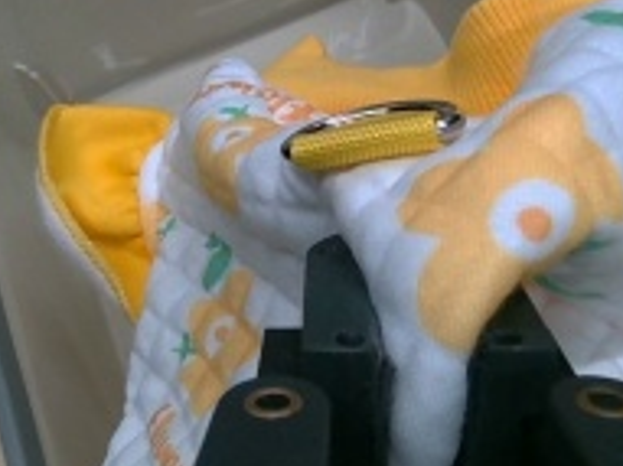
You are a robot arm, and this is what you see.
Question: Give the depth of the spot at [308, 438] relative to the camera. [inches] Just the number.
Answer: 2.6

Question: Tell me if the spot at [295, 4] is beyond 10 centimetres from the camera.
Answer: Yes

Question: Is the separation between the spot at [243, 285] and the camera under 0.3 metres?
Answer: Yes

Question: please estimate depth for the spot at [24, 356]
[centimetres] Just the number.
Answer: 19.0

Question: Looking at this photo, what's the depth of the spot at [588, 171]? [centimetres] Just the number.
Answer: 8.7

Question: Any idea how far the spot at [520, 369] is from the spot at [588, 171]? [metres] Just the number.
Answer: 0.027

